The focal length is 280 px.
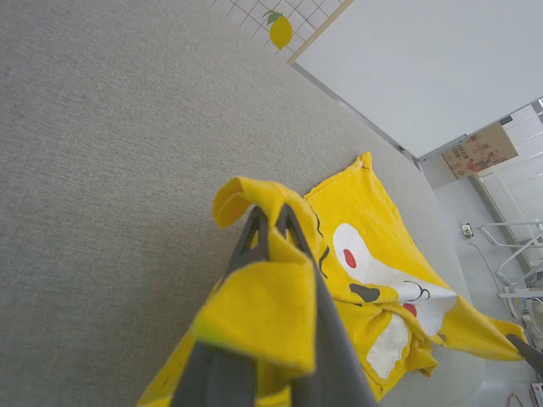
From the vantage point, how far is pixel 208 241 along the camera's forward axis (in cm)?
21.1

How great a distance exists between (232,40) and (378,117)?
128.8cm

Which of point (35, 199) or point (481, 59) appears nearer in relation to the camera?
point (35, 199)

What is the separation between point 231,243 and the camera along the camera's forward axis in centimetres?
22.3

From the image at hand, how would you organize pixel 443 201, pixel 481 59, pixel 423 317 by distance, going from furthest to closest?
pixel 443 201
pixel 481 59
pixel 423 317

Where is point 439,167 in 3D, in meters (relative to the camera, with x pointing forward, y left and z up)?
(2.540, -1.534, 0.335)

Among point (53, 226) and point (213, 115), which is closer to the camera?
point (53, 226)

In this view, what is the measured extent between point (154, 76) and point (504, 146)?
308.5 centimetres

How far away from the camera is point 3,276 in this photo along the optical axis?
0.133m

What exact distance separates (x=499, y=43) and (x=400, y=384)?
1.400 meters

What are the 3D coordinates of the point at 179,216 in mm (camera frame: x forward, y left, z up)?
(202, 68, -10)

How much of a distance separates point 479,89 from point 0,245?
1716 mm

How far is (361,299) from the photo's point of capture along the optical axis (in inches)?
10.24

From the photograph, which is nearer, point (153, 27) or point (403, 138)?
point (153, 27)

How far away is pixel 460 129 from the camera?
1.538 meters

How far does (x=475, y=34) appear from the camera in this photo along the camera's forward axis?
1.058 m

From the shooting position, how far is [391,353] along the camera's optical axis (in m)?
0.309

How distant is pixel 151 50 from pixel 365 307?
30.9cm

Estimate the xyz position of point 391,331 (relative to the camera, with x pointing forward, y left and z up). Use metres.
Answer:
(0.303, -0.129, -0.138)

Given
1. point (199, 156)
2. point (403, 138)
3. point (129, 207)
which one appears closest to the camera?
point (129, 207)

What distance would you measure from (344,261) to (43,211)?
263mm

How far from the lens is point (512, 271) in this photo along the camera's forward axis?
255.4 centimetres

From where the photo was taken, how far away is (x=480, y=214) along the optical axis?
279.4 centimetres
